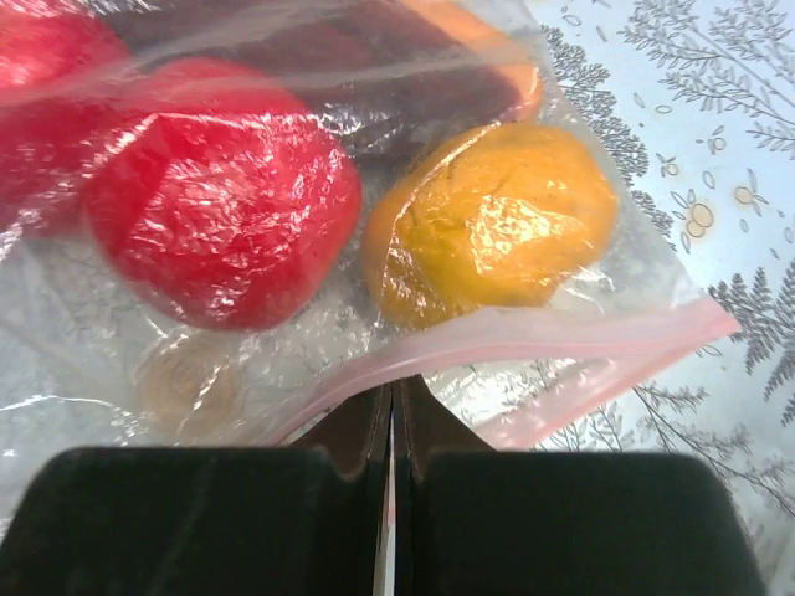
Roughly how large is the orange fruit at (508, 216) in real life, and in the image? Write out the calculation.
Real size: about 9.0 cm
Edge pixels: (362, 244), (614, 197)
Size in the image = sqrt((614 - 362)^2 + (244 - 197)^2) = 256 px
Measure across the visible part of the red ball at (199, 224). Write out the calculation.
Real size: about 7.5 cm
Edge pixels: (148, 298), (291, 95)
Size in the image = sqrt((291 - 148)^2 + (298 - 95)^2) = 248 px
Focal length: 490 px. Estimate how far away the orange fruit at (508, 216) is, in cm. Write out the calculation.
Depth = focal length * real size / size in the image = 490 * 9.0 / 256 = 17.2 cm
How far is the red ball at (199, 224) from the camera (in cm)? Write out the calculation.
Depth = focal length * real size / size in the image = 490 * 7.5 / 248 = 14.8 cm
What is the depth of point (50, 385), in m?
0.178
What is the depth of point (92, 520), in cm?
3.1
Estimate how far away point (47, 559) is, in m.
0.030
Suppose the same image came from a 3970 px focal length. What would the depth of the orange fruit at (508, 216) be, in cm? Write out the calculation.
Depth = focal length * real size / size in the image = 3970 * 9.0 / 256 = 139.6 cm
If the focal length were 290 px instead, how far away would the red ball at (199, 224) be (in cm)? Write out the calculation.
Depth = focal length * real size / size in the image = 290 * 7.5 / 248 = 8.8 cm
